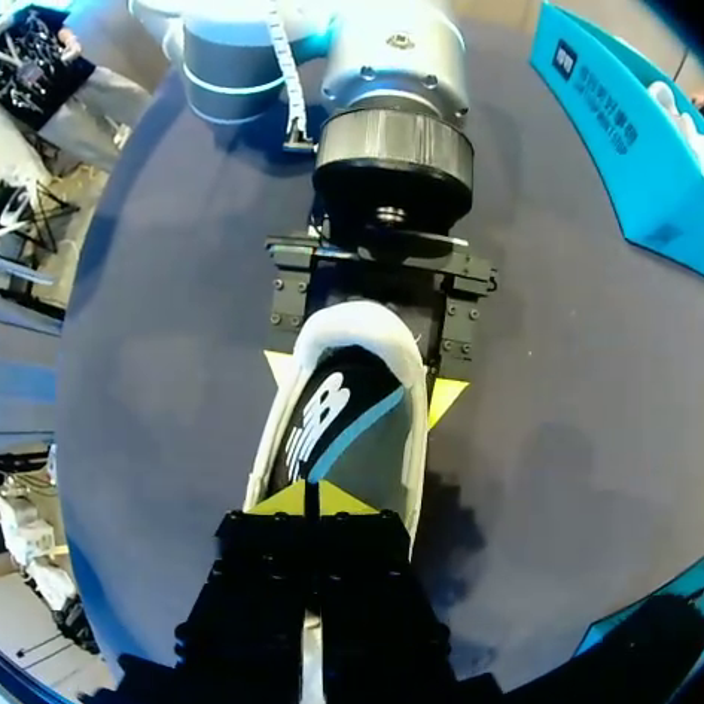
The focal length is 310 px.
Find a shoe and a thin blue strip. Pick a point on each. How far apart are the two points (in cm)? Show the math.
Shoe: pixel (347, 423), depth ≈ 11.2 cm
Thin blue strip: pixel (390, 401), depth ≈ 11.3 cm
Difference across the image ≈ 1.8 cm
Depth difference = 11.3 - 11.2 = 0.1 cm
Total distance = √(difference across the image² + depth difference²) = √(1.8² + 0.1²) = 1.8 cm
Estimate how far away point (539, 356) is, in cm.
19.5
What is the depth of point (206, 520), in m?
0.23
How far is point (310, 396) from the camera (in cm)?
13.2
